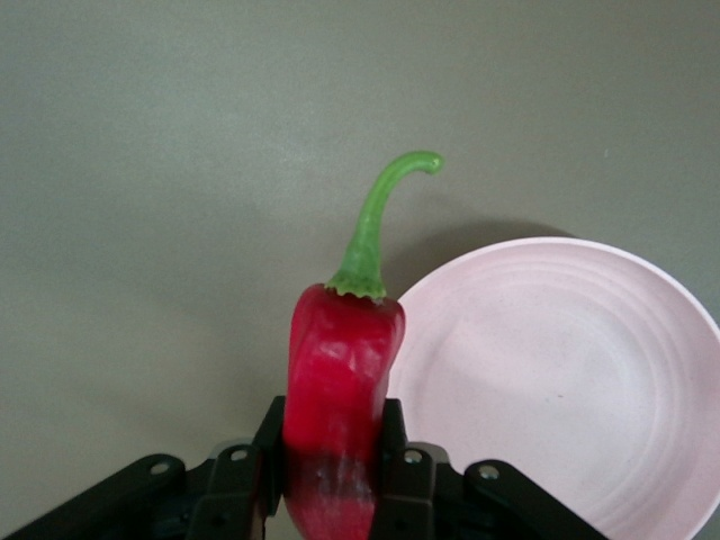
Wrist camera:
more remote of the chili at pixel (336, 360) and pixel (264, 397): pixel (264, 397)
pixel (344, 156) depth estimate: 23.5 cm
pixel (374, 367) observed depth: 11.6 cm
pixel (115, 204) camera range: 24.5 cm
